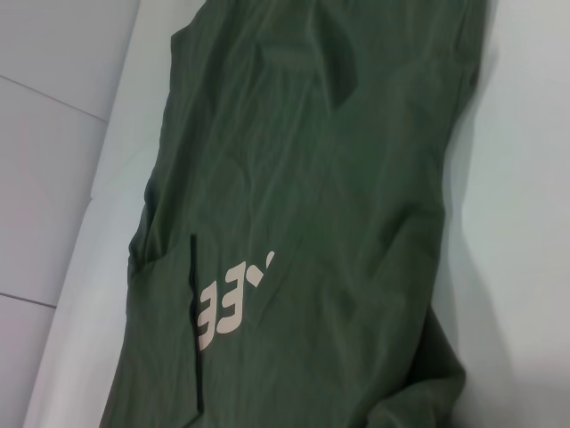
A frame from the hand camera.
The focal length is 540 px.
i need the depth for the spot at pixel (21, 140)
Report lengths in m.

0.995 meters.

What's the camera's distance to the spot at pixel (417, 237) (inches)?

10.6 inches.

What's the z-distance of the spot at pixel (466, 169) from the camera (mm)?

266 millimeters.

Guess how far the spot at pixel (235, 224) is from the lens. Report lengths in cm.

45.2 centimeters.

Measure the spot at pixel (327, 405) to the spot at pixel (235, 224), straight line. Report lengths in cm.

20.7 centimeters.

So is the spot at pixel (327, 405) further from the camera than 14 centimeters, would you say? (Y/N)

Y.

